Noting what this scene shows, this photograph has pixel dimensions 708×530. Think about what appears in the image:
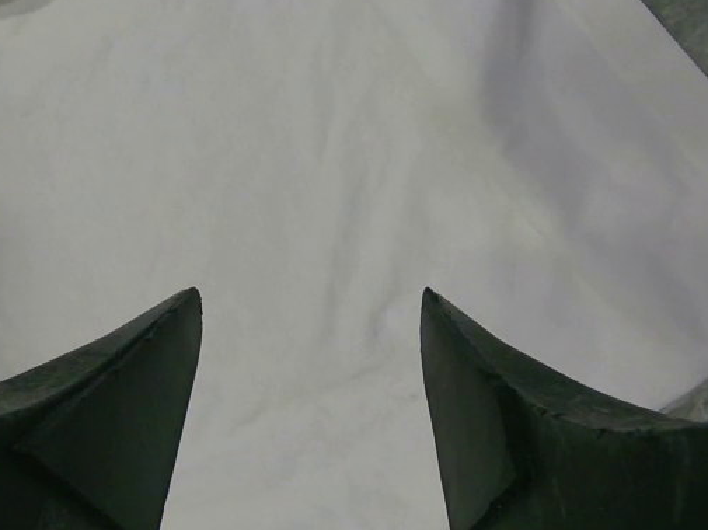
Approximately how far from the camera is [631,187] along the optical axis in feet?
0.838

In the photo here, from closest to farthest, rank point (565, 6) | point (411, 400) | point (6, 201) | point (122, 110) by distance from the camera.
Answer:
point (565, 6), point (411, 400), point (122, 110), point (6, 201)

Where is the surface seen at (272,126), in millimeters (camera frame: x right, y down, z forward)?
(-45, -76, 299)

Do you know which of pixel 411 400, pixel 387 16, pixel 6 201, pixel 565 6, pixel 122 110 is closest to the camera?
pixel 565 6

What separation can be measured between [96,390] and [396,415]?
238mm

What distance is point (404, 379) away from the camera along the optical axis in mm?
300

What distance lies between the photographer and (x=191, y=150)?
1.035ft

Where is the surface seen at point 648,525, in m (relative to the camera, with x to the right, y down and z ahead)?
(0.026, 0.023, 0.051)

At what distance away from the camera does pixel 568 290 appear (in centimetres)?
27.0

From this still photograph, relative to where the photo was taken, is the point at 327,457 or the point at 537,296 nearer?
the point at 537,296

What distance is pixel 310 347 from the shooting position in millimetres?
313

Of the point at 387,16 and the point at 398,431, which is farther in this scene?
the point at 398,431

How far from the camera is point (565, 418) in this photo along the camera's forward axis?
6.9cm

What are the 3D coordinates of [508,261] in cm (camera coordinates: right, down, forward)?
(7.6, -0.2, 27.6)

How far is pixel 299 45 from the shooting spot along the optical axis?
288mm

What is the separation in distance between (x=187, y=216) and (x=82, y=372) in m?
0.245

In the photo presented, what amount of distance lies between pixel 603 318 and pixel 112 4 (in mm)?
325

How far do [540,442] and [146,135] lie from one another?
312mm

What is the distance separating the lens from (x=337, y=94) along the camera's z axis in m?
0.287

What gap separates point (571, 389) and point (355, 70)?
9.13 inches

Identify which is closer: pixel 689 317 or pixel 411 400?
pixel 689 317

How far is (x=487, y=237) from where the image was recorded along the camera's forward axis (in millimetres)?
277

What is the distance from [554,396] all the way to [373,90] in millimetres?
228
